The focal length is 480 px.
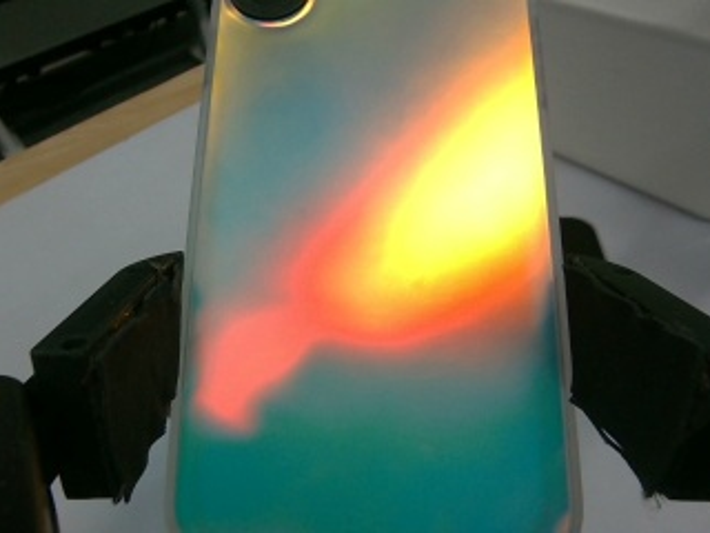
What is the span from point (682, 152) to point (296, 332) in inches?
10.41

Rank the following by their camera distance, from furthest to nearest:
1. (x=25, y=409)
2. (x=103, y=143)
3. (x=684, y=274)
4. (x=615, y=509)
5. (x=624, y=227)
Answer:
(x=103, y=143)
(x=624, y=227)
(x=684, y=274)
(x=615, y=509)
(x=25, y=409)

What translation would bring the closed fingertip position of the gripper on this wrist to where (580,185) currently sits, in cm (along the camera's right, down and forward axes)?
(13.5, -5.7, 19.0)

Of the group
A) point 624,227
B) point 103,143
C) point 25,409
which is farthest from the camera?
point 103,143

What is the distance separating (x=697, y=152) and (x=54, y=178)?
0.406 meters

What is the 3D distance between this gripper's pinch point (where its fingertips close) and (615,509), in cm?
14.6

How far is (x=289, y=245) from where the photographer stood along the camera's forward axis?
0.271 feet

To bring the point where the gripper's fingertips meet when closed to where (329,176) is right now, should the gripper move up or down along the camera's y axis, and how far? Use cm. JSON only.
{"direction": "up", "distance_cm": 2.4}

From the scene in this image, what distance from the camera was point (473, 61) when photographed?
0.092m

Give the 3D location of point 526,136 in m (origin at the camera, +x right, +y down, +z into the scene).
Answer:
(0.031, -0.024, 0.089)

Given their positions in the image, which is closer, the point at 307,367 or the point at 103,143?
the point at 307,367

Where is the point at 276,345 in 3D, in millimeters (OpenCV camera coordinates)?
(-13, 13, 80)

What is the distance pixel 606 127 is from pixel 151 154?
0.305m

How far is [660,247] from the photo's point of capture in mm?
268

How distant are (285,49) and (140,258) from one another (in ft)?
0.747

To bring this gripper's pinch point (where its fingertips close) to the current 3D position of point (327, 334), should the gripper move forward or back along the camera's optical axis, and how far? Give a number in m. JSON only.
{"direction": "back", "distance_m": 0.034}

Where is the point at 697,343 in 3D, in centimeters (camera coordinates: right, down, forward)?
(4.4, 1.0, 6.4)

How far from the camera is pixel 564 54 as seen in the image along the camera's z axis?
273mm

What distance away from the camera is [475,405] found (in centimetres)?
8.0

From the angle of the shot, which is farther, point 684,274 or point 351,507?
point 684,274

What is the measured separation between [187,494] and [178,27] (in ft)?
7.642

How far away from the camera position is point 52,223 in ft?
1.016

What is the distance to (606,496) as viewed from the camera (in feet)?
0.620

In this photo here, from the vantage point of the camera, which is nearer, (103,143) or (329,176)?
(329,176)

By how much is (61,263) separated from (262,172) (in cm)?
25.8

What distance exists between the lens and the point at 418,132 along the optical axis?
0.088 metres

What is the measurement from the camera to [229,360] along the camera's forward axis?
79 millimetres
